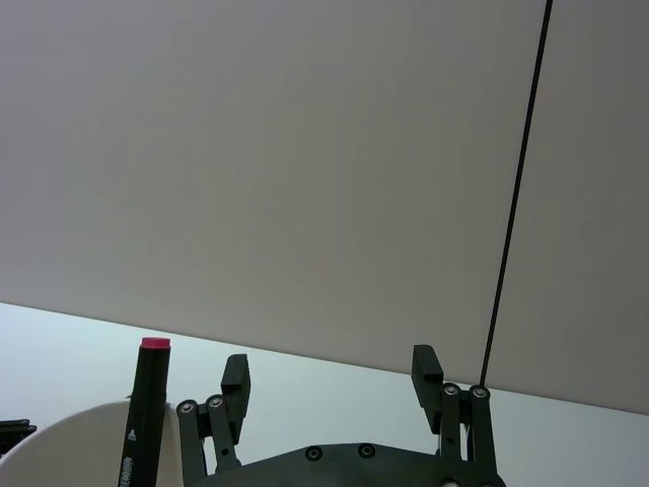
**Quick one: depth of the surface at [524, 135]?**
313 millimeters

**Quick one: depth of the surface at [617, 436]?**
345 millimeters

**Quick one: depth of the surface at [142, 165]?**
425 millimeters

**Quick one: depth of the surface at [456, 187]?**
341 millimeters

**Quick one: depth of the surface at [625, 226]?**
314 millimeters

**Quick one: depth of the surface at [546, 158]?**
314 millimeters

